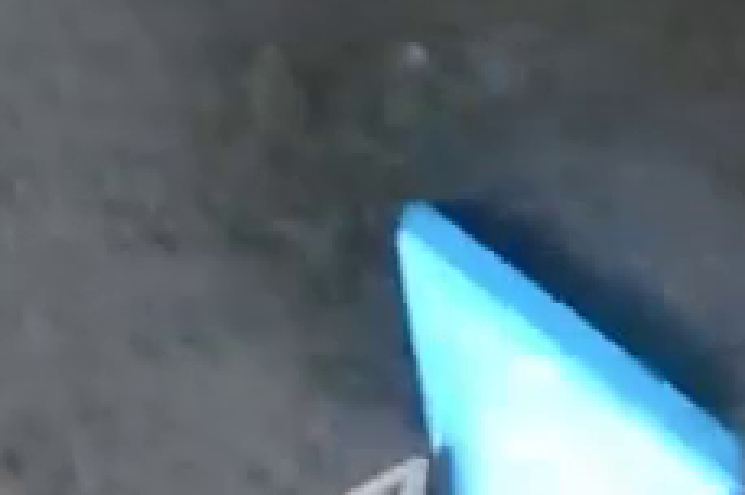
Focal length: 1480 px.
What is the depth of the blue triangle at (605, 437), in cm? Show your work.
Actual span ≈ 2.2 cm
Opposite edges: (449, 464), (715, 419)
Span in the image = √((715 - 449)² + (464 - 419)²) = 270 px
Depth = focal length · actual span / span in the image = 1480 · 2.2 / 270 = 12.1 cm
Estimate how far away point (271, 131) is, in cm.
11.4
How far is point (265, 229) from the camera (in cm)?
11.7
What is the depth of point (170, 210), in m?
0.117
